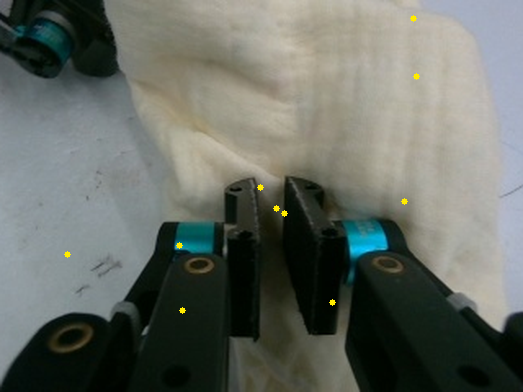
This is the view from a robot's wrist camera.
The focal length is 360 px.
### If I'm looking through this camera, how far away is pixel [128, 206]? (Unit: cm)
Around 11.7 centimeters

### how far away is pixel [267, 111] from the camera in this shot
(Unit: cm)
Around 10.1 centimeters

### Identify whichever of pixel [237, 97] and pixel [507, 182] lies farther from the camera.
Pixel [507, 182]

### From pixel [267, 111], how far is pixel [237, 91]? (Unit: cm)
Around 1.1 centimeters

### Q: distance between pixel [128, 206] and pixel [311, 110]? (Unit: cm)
Around 6.7 centimeters

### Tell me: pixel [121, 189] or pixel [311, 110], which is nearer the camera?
Pixel [311, 110]

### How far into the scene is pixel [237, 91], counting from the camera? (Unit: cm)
Around 10.2 centimeters

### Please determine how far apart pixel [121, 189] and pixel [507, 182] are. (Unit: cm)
Around 13.1 centimeters

